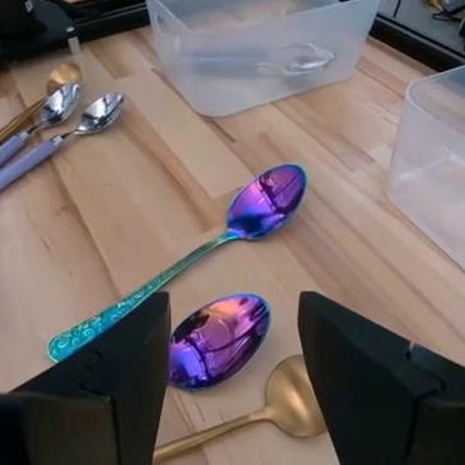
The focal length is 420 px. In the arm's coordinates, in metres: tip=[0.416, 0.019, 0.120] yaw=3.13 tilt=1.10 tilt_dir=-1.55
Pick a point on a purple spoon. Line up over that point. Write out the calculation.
Purple spoon: at (217, 339)
Going straight down, the gripper lands at: (238, 450)
Offset right in the picture ≈ -0.009 m
Offset up in the picture ≈ 0.047 m
Picture right, in the arm's axes = (cos(yaw), sin(yaw)) = (cos(3.13), sin(3.13)) = (-1.000, 0.012)
Picture up, in the arm's axes = (-sin(yaw), cos(yaw)) = (-0.012, -1.000)
Move = offset right × picture right + offset up × picture up = -0.009 × (-1.000, 0.012) + 0.047 × (-0.012, -1.000) = (0.008, -0.047) m
New position = tip + move = (0.416, 0.019) + (0.008, -0.047) = (0.424, -0.028) m
Length of the move = √(0.008² + (-0.047)²) = 0.048 m
Already lined up (within 0.02 m)? 0.048 ≥ 0.02, so no
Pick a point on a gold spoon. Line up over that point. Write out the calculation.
Gold spoon: at (269, 403)
Going straight down, the gripper lands at: (238, 450)
Offset right in the picture ≈ 0.017 m
Offset up in the picture ≈ 0.021 m
Picture right, in the arm's axes = (cos(yaw), sin(yaw)) = (cos(3.13), sin(3.13)) = (-1.000, 0.012)
Picture up, in the arm's axes = (-sin(yaw), cos(yaw)) = (-0.012, -1.000)
Move = offset right × picture right + offset up × picture up = 0.017 × (-1.000, 0.012) + 0.021 × (-0.012, -1.000) = (-0.017, -0.021) m
New position = tip + move = (0.416, 0.019) + (-0.017, -0.021) = (0.399, -0.002) m
Length of the move = √((-0.017)² + (-0.021)²) = 0.027 m
Already lined up (within 0.02 m)? 0.027 ≥ 0.02, so no
